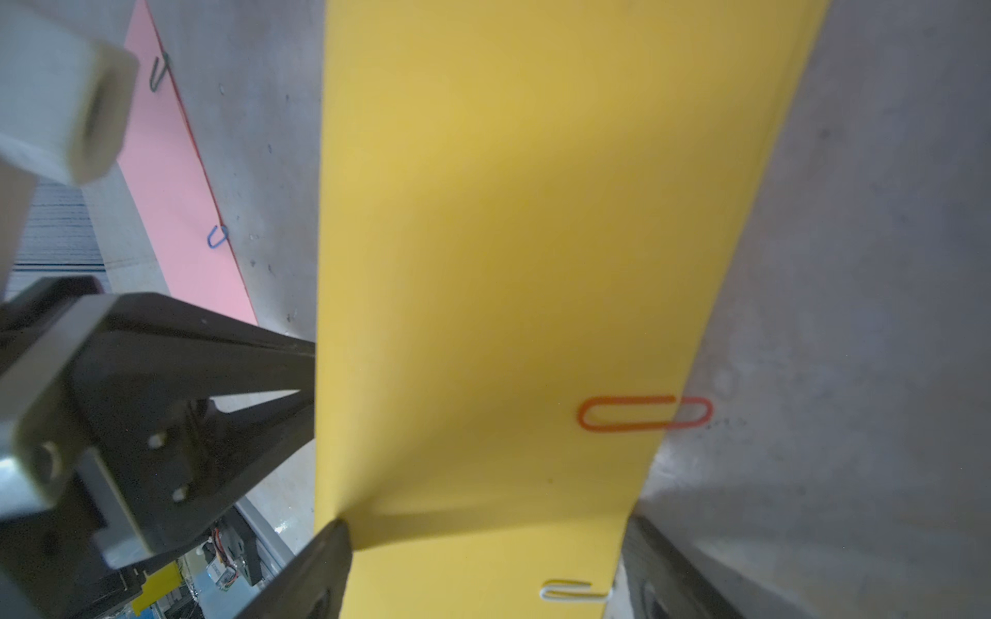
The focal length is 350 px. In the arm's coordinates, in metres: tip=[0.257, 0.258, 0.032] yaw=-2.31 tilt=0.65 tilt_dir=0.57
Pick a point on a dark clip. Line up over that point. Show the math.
Dark clip: pixel (159, 72)
Where the gripper would land: (491, 527)
Offset right in the picture: about -0.234 m
Offset up in the picture: about 0.144 m
Picture right, in the arm's axes = (cos(yaw), sin(yaw)) = (cos(-2.31), sin(-2.31)) = (-0.674, -0.739)
Picture up, in the arm's axes = (-sin(yaw), cos(yaw)) = (0.739, -0.674)
Move = offset right * picture right + offset up * picture up = -0.234 * (-0.674, -0.739) + 0.144 * (0.739, -0.674) = (0.264, 0.076) m
Target = tip + move = (0.257, 0.258) + (0.264, 0.076) = (0.521, 0.334) m
Length of the move = sqrt(0.264^2 + 0.076^2) = 0.275 m
Lined up before moving (within 0.02 m)? 0.275 >= 0.02, so no
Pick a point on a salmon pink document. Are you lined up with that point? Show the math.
Salmon pink document: pixel (176, 187)
Where the gripper would land: (491, 527)
Offset right in the picture: about -0.256 m
Offset up in the picture: about 0.090 m
Picture right, in the arm's axes = (cos(yaw), sin(yaw)) = (cos(-2.31), sin(-2.31)) = (-0.674, -0.739)
Picture up, in the arm's axes = (-sin(yaw), cos(yaw)) = (0.739, -0.674)
Move = offset right * picture right + offset up * picture up = -0.256 * (-0.674, -0.739) + 0.090 * (0.739, -0.674) = (0.239, 0.129) m
Target = tip + move = (0.257, 0.258) + (0.239, 0.129) = (0.496, 0.387) m
Length of the move = sqrt(0.239^2 + 0.129^2) = 0.272 m
Lined up (within 0.02 m)? 0.272 >= 0.02, so no
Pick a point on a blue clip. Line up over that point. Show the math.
Blue clip: pixel (217, 236)
Where the gripper would land: (491, 527)
Offset right in the picture: about -0.210 m
Offset up in the picture: about 0.063 m
Picture right, in the arm's axes = (cos(yaw), sin(yaw)) = (cos(-2.31), sin(-2.31)) = (-0.674, -0.739)
Picture up, in the arm's axes = (-sin(yaw), cos(yaw)) = (0.739, -0.674)
Move = offset right * picture right + offset up * picture up = -0.210 * (-0.674, -0.739) + 0.063 * (0.739, -0.674) = (0.188, 0.113) m
Target = tip + move = (0.257, 0.258) + (0.188, 0.113) = (0.445, 0.371) m
Length of the move = sqrt(0.188^2 + 0.113^2) = 0.219 m
Lined up before moving (within 0.02 m)? 0.219 >= 0.02, so no
